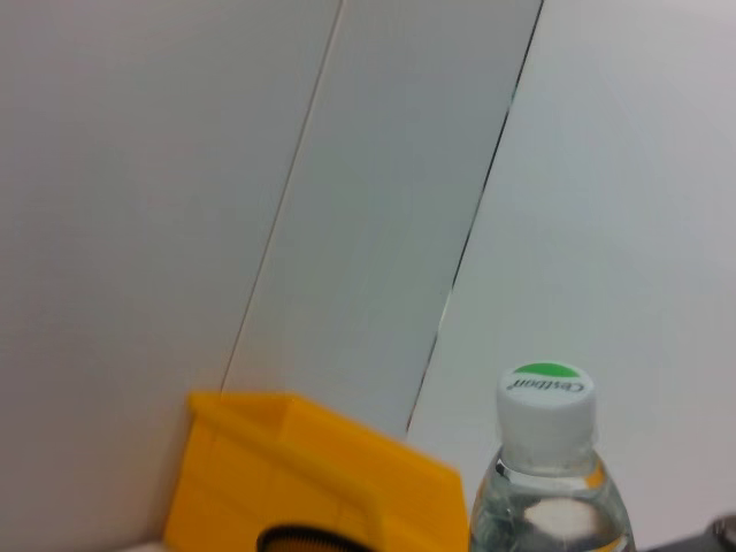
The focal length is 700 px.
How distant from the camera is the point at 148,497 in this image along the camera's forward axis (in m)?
0.553

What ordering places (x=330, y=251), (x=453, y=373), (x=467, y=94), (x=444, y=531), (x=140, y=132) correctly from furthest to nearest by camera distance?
(x=453, y=373), (x=467, y=94), (x=330, y=251), (x=444, y=531), (x=140, y=132)

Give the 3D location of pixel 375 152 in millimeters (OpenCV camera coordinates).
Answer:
(15, -125, 690)

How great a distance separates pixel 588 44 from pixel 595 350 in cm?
37.5

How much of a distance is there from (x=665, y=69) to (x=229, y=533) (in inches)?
27.52

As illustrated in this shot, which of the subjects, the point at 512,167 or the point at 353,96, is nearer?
the point at 353,96

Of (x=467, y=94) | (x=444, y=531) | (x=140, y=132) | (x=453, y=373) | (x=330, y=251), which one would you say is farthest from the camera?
(x=453, y=373)

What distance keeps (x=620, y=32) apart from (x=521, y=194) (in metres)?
0.222

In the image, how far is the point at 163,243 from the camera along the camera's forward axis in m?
0.492

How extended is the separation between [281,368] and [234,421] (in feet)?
0.384

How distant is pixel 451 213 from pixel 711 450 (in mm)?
408

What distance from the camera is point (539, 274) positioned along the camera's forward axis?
90.1cm

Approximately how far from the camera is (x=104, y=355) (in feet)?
1.561

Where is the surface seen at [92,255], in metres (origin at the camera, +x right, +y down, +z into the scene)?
(-0.168, -0.015, 0.444)

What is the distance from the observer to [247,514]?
545mm

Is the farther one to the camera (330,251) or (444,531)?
(330,251)

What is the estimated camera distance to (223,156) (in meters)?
0.517

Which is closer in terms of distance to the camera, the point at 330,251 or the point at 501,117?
the point at 330,251

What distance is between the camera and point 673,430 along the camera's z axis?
831 mm

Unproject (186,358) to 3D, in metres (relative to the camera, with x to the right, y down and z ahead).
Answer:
(-0.135, 0.062, 0.546)

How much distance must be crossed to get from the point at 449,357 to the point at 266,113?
514 mm

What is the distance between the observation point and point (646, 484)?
843 millimetres

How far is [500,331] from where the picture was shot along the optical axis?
924 millimetres
